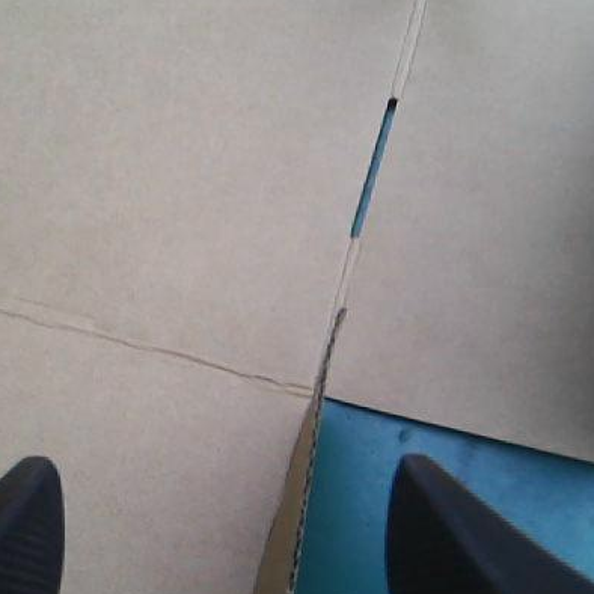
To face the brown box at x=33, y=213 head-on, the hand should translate 7.5 cm to the left and 0.3 cm up.
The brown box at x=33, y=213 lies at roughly 30.7 cm from the camera.
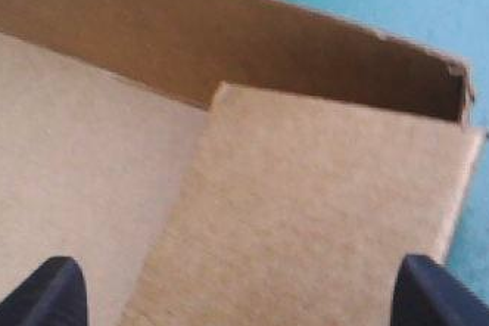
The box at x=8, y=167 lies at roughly 34.1 cm from the camera.
